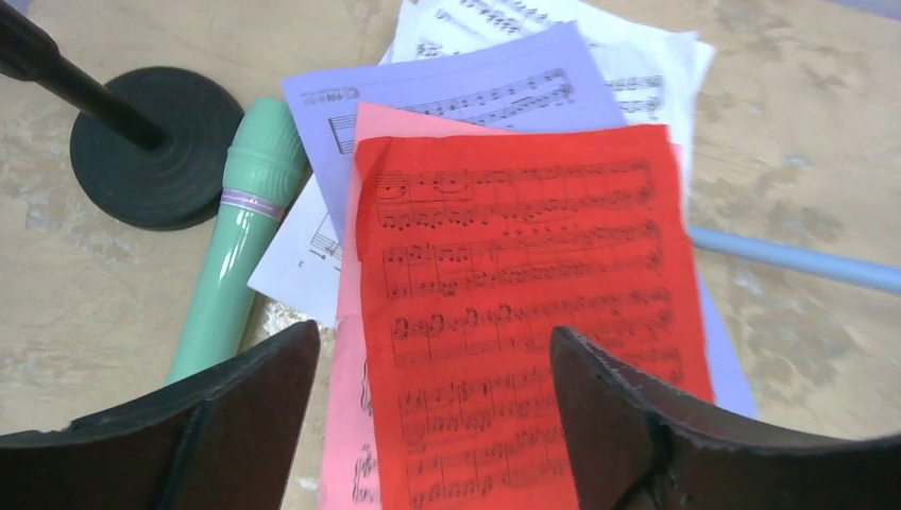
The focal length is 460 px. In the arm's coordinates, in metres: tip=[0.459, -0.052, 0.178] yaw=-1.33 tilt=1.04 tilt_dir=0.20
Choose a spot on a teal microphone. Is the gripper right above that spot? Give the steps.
Teal microphone: pixel (264, 175)
Spot straight below the gripper: (428, 339)
Error right in the image ≈ -0.098 m
Error up in the image ≈ 0.094 m
Image right, in the arm's axes = (cos(yaw), sin(yaw)) = (cos(-1.33), sin(-1.33)) = (0.238, -0.971)
Image up, in the arm's axes = (-sin(yaw), cos(yaw)) = (0.971, 0.238)
Move = error right × image right + error up × image up = -0.098 × (0.238, -0.971) + 0.094 × (0.971, 0.238) = (0.068, 0.118) m
New position = tip + move = (0.459, -0.052) + (0.068, 0.118) = (0.527, 0.066) m
Length of the move = √(0.068² + 0.118²) = 0.136 m
Lined up (within 0.02 m)? 0.136 ≥ 0.02, so no
